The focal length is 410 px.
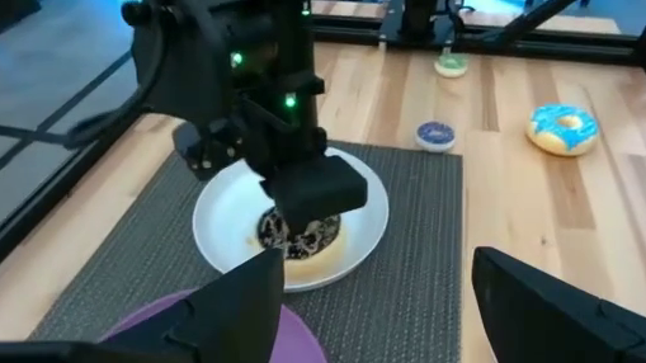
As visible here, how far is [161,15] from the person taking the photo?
218mm

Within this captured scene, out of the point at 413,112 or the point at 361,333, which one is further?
the point at 413,112

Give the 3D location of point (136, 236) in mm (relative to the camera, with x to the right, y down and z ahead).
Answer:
(-190, 57, 427)

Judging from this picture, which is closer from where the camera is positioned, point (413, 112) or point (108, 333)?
point (108, 333)

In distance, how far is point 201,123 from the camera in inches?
9.58

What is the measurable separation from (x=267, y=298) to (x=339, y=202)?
0.19 m

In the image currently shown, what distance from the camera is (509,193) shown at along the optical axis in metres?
0.45

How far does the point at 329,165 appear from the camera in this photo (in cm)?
29.7

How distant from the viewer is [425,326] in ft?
1.11

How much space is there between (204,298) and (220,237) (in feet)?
1.14

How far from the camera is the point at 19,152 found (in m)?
1.81

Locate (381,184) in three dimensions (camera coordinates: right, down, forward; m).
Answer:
(0.062, 0.004, 0.432)

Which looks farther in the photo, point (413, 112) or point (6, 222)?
point (413, 112)

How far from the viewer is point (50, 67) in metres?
2.38

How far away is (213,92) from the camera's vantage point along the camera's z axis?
227mm

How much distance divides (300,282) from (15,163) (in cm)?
189.4

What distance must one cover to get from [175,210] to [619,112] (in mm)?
601

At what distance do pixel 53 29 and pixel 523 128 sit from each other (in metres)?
3.14

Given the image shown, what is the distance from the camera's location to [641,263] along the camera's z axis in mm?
374

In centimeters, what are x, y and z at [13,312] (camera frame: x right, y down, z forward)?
(-27.3, 11.6, 36.9)

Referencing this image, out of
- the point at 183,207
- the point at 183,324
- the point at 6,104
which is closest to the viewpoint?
the point at 183,324

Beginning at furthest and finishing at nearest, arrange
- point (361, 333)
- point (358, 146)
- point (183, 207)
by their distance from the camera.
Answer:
point (358, 146) > point (183, 207) > point (361, 333)
